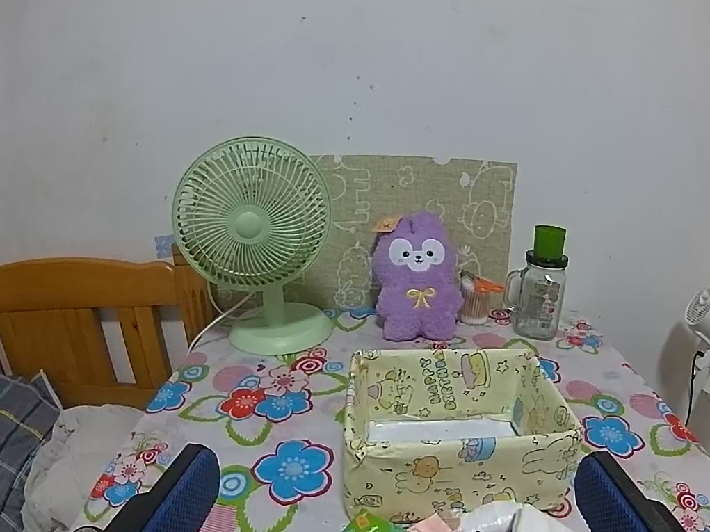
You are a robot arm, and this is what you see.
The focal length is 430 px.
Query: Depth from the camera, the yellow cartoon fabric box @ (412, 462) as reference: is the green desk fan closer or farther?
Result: farther
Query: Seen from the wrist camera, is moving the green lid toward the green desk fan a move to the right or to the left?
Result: left
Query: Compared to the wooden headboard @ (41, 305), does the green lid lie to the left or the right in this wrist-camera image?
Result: right
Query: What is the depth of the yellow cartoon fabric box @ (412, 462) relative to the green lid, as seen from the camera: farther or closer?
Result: closer
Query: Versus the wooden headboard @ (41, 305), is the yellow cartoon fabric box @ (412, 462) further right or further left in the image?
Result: right
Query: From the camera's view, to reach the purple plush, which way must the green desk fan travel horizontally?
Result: right
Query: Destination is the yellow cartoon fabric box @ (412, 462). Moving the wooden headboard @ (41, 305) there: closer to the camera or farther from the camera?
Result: closer
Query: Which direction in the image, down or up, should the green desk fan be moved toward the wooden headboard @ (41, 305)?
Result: down
